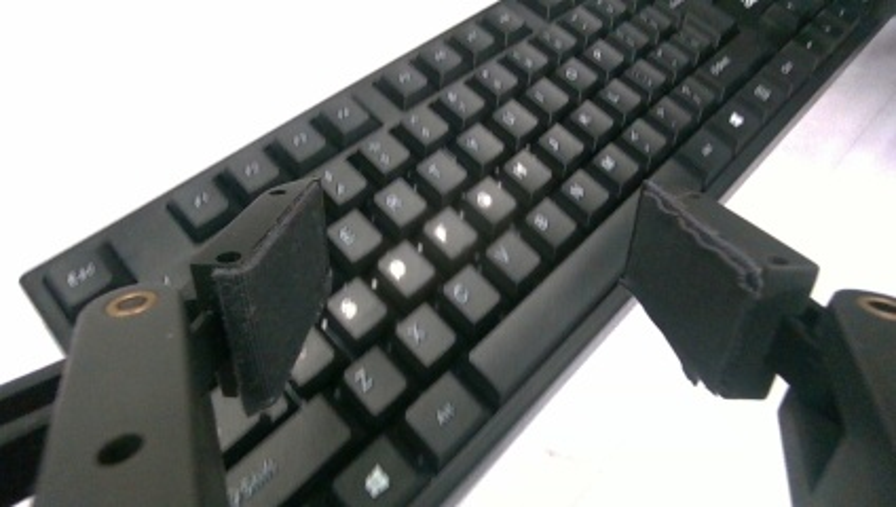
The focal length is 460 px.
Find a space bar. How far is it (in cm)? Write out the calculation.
Pixel: (512, 351)
Endpoints: (547, 280), (583, 316)
Size in pixels = sqrt((583 - 547)^2 + (316 - 280)^2) = 51 px
Real size ≈ 1.5 cm
Depth = focal length * real size / size in pixels = 460 * 1.5 / 51 = 13.5 cm
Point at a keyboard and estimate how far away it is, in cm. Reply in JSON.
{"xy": [482, 153], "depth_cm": 16.2}
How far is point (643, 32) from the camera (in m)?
0.204
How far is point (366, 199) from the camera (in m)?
0.153
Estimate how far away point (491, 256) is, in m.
0.145
